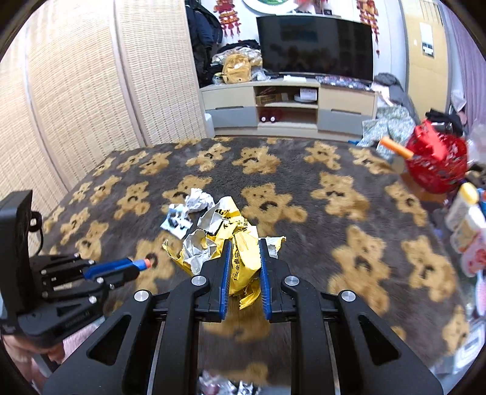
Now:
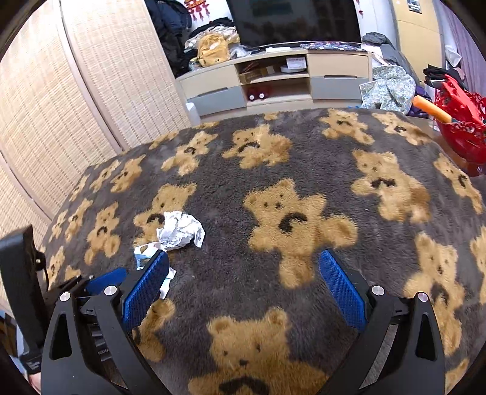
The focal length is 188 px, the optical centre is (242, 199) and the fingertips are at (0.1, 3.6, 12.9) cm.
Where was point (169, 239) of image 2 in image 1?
[193, 204]
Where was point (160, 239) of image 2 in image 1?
[187, 202]
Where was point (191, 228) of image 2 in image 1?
[207, 200]
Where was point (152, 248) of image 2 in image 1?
[181, 206]
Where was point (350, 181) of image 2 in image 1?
[311, 189]
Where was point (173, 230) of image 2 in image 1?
[197, 198]
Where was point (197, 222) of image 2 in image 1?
[211, 197]
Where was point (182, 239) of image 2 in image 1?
[200, 205]
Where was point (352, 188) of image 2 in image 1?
[311, 194]
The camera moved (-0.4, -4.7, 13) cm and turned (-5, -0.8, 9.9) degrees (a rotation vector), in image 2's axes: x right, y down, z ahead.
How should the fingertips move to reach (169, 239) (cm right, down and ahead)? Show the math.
In image 1: (193, 204)
Lens distortion: too large to triangulate
Depth by eye ≈ 18.1 cm
Right of the camera ≈ -7.5 cm
Down from the camera ≈ 4.1 cm
From the fingertips = (right, down, depth) - fingertips = (-7.5, 4.1, 18.1) - (0.1, 3.6, 12.9) = (-7.6, 0.5, 5.2) cm
If I closed now, would that point be between the fingertips? no
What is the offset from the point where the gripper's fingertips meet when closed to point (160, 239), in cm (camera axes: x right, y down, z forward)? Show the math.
In image 1: (187, 202)
Lens distortion: small
With the camera's turn undone = (187, 202) rotated by (5, 0.8, -9.9) degrees = (190, 195)
Disparity in y = 195 - 239 = -44 px
Pixels from centre = 195 - 199 = -4 px
Depth = (focal length · move down - pixels from centre · move ahead) / disparity = (188 · (-4.7) - (-4) · 13) / (-44) = (-883.6 - (-52)) / (-44) = -831.6 / (-44) = 18.9 cm
Right of the camera ≈ -9.0 cm
Down from the camera ≈ 4.3 cm
From the fingertips = (right, down, depth) - fingertips = (-9.0, 4.3, 18.9) - (0.1, 3.6, 12.9) = (-9.1, 0.7, 6.0) cm
If I closed now, would that point be between the fingertips? no
